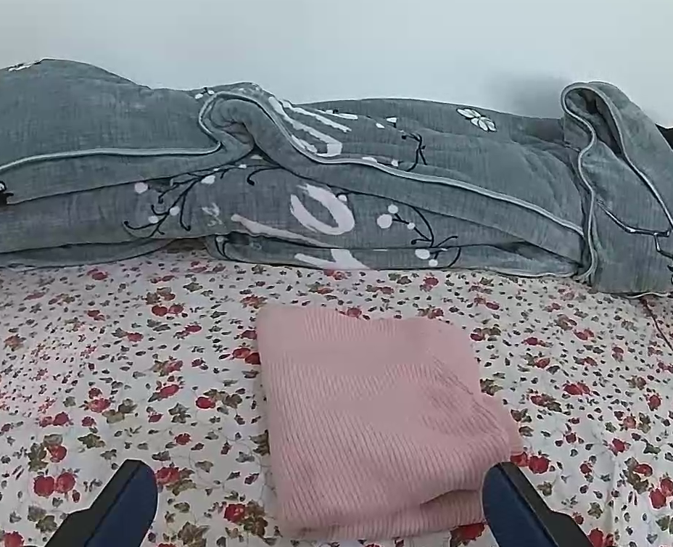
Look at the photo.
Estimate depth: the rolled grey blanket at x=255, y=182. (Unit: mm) The camera is 624 millimeters from the rolled grey blanket at x=255, y=182.
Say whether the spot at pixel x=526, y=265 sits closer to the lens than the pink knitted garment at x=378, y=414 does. no
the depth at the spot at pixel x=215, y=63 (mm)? 831 millimeters, roughly.
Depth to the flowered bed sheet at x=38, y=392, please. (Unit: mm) Depth: 384 millimeters.
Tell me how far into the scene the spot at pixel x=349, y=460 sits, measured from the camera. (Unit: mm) Depth: 282 millimeters.
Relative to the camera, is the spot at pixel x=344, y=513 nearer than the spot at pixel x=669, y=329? yes
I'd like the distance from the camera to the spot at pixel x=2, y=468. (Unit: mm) The spot at pixel x=2, y=468 sits about 291 millimeters away.
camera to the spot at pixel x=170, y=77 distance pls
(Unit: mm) 830 millimeters or so.
